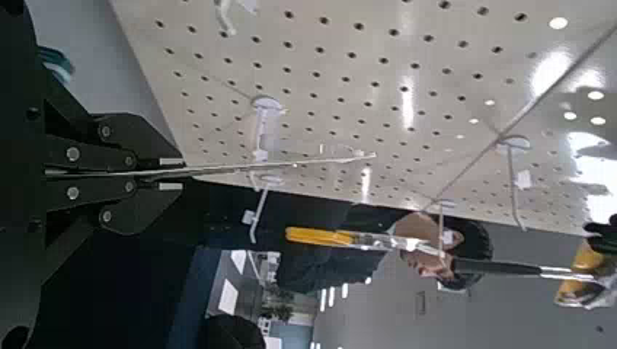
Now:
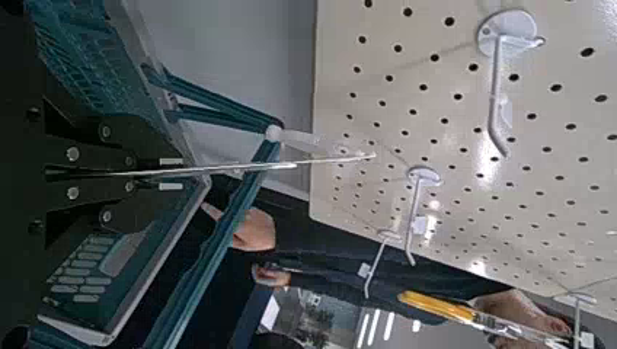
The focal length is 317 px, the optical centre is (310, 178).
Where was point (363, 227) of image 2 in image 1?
[244, 176]
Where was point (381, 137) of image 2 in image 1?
[211, 70]
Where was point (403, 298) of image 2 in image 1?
[290, 236]
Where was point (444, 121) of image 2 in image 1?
[255, 40]
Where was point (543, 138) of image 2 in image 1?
[344, 44]
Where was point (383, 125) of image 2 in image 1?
[207, 57]
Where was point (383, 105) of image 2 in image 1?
[194, 32]
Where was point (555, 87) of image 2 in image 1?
out of view
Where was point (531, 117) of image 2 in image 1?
[325, 21]
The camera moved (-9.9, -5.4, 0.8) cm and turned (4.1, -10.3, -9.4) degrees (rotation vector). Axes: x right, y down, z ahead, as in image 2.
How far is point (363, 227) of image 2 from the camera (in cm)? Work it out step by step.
Match in image 1: (244, 176)
Lens distortion: small
Without the rotation = (244, 176) rotated by (-4.1, 10.3, 9.4) degrees = (301, 193)
Disparity in x = 301 - 363 = -62 px
Pixels from centre = 301 - 310 = -9 px
Depth = (focal length * move right - pixels from centre * move ahead) / disparity = (317 * (-9.9) - (-9) * 0.8) / (-62) = (-3138.3 - (-7.2)) / (-62) = -3131.1 / (-62) = 50.5 cm
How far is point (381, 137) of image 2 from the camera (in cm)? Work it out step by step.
Match in image 1: (211, 70)
Lens distortion: small
Without the rotation = (211, 70) rotated by (-4.1, 10.3, 9.4) degrees = (288, 89)
Disparity in x = 288 - 381 = -93 px
Pixels from centre = 288 - 310 = -22 px
Depth = (focal length * move right - pixels from centre * move ahead) / disparity = (317 * (-9.9) - (-22) * 0.8) / (-93) = (-3138.3 - (-17.6)) / (-93) = -3120.7 / (-93) = 33.6 cm
